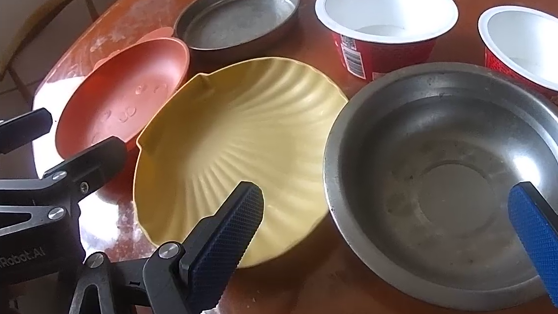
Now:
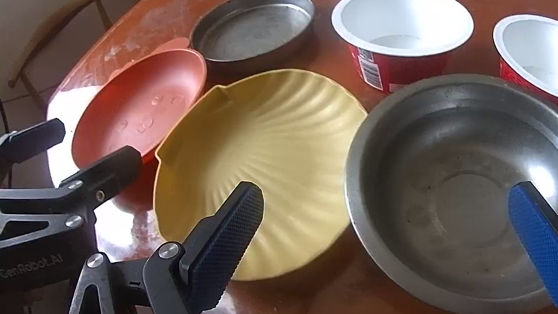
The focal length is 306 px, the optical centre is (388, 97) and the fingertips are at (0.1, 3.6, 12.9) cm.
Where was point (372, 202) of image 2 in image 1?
[352, 191]
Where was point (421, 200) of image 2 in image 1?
[403, 189]
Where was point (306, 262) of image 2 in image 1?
[283, 251]
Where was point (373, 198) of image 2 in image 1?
[352, 186]
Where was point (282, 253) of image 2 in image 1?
[261, 242]
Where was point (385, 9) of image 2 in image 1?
out of view
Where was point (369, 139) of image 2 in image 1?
[349, 126]
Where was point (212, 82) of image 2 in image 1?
[195, 70]
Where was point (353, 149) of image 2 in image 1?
[332, 136]
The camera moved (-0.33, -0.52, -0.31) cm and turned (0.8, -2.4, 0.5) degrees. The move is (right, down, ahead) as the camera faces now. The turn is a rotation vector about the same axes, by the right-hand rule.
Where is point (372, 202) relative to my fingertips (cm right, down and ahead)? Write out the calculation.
Same point in image 1: (352, 191)
Lens distortion: small
Corrected for the turn = (352, 191) rotated by (-0.8, 2.4, -0.5) degrees = (366, 196)
Disparity in x = 366 - 372 = -6 px, too small to triangulate
Depth: about 14.1 cm
Right of the camera: about -0.7 cm
Down from the camera: about 5.1 cm
From the fingertips = (right, down, depth) - fingertips = (-0.7, 5.1, 14.1) - (0.1, 3.6, 12.9) = (-0.8, 1.5, 1.2) cm
Between the fingers? maybe
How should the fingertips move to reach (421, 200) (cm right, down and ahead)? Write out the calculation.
Same point in image 1: (403, 189)
Lens distortion: small
Corrected for the turn = (403, 189) rotated by (-0.8, 2.4, -0.5) degrees = (417, 194)
Disparity in y = 194 - 200 = -6 px, too small to triangulate
Depth: about 17.5 cm
Right of the camera: about 2.0 cm
Down from the camera: about 6.1 cm
From the fingertips = (right, down, depth) - fingertips = (2.0, 6.1, 17.5) - (0.1, 3.6, 12.9) = (1.9, 2.5, 4.6) cm
Between the fingers? no
